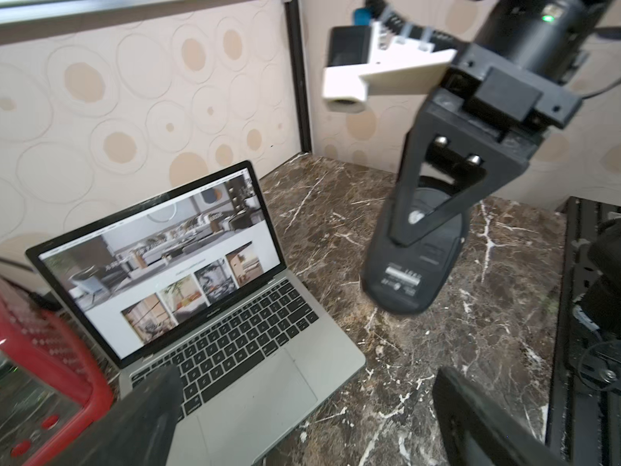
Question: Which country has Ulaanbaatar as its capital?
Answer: Ulaanbaatar is the capital of Mongolia.

Question: Work out whether the spot at pixel <407, 260> or the spot at pixel <603, 410> is the more distant one.
Answer: Out of the spot at pixel <407, 260> and the spot at pixel <603, 410>, the one further from the camera is the spot at pixel <603, 410>.

Question: What's the camera depth reading for the spot at pixel <128, 169>? (Unit: mm)
Answer: From the lens, the spot at pixel <128, 169> is about 546 mm away.

Question: I'd like to know which is nearer the camera: the spot at pixel <465, 232> or the spot at pixel <285, 390>.
Answer: For the spot at pixel <465, 232> versus the spot at pixel <285, 390>, closer to the camera is the spot at pixel <465, 232>.

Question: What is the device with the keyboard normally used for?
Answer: It is normally used for computing tasks such as browsing the internet and writing documents.

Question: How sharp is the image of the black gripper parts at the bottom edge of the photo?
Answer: Blurry and out of focus.

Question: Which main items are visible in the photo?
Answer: A laptop, a computer mouse, a robotic gripper and a red plastic object.

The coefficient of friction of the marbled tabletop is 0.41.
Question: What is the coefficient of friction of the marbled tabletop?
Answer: 0.41

Question: So how far away from us is the mouse seen at <408, 274> in this picture? (Unit: mm)
Answer: The z-distance from the camera to the mouse seen at <408, 274> is 181 mm.

